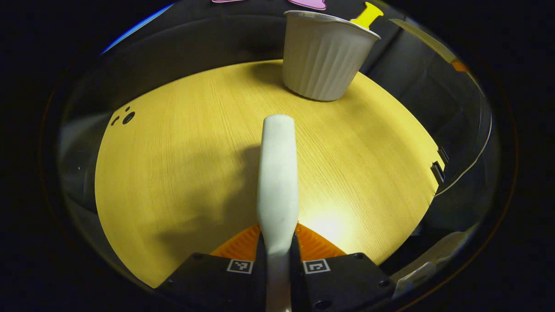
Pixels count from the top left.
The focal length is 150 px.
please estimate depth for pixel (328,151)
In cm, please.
It's 22.0 cm away.

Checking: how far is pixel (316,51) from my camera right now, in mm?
I'd estimate 171 mm.

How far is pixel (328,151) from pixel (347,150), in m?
approx 0.039 m

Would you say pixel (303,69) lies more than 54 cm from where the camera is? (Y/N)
N

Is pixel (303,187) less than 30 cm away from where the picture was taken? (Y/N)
Y

